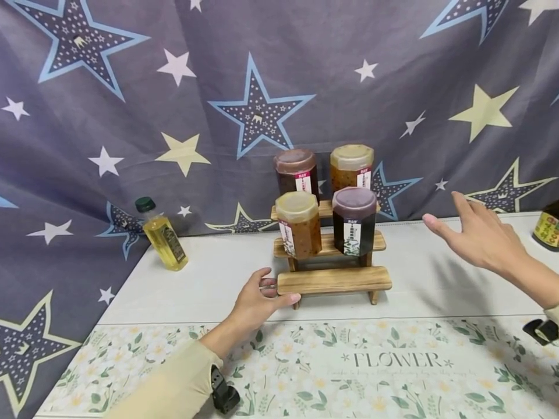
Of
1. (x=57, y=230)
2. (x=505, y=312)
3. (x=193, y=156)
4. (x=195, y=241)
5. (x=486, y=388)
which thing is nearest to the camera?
(x=486, y=388)

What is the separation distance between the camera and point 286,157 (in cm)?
46.3

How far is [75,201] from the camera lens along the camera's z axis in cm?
52.1

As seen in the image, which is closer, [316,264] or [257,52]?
[257,52]

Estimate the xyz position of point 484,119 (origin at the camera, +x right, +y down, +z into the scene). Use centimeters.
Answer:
(38.4, -18.8, 51.9)

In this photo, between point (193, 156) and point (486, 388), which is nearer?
point (486, 388)

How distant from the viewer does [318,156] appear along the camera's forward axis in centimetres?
55.4

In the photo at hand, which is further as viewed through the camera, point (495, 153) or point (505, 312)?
point (495, 153)

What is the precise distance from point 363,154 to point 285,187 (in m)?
0.14

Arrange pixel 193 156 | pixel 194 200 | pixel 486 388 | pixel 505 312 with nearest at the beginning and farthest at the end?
pixel 486 388 → pixel 505 312 → pixel 193 156 → pixel 194 200

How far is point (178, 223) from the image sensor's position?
715 mm

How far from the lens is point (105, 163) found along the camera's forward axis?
1.847ft

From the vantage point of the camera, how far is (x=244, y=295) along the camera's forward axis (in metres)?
0.45

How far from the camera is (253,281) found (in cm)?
48.1

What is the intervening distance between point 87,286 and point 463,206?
0.69m

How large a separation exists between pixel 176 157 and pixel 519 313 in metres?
0.70

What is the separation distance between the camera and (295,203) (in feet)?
1.40

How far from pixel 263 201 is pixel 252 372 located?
0.36 metres

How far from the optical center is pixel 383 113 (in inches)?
19.23

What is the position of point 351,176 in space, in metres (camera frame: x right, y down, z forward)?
(0.116, -0.059, 0.452)

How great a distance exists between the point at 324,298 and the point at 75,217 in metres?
0.49

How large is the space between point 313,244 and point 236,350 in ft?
0.76

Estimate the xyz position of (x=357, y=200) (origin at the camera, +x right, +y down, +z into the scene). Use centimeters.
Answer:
(11.6, -1.5, 42.0)
